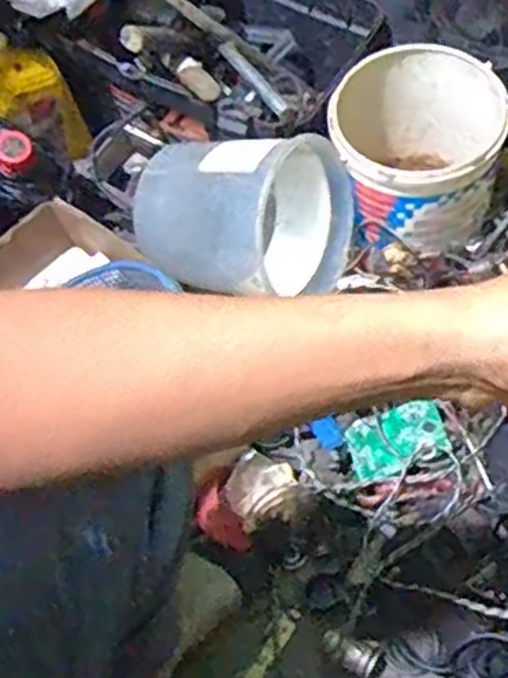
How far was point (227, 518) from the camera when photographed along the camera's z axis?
0.800 m

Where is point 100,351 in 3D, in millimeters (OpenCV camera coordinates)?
(-65, 5, 333)

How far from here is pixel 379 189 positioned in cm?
79.9

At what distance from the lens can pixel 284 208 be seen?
0.889 metres

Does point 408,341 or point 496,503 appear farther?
point 496,503

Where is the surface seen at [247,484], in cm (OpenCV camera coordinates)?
(-0.7, 15.4, 81.7)

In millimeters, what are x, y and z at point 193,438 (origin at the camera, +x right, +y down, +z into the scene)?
(-26, 44, 337)

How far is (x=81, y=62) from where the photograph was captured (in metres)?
0.953

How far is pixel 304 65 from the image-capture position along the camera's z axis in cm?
95.1

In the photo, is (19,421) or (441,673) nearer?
(19,421)

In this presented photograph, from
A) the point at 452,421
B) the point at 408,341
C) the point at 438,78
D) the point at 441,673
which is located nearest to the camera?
the point at 408,341

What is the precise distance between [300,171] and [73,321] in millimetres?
576

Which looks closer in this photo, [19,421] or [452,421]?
[19,421]

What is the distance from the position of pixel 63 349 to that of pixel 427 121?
2.420 ft

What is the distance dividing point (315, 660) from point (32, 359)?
0.559 meters

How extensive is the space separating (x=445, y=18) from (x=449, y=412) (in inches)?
16.18

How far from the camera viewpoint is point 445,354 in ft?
1.053

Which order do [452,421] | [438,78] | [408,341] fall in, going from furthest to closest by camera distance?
[438,78]
[452,421]
[408,341]

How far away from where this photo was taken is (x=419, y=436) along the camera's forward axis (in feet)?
2.545

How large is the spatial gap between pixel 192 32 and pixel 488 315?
29.70 inches

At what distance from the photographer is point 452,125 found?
38.14 inches

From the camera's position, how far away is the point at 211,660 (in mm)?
764

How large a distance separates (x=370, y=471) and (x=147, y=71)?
49.4 centimetres
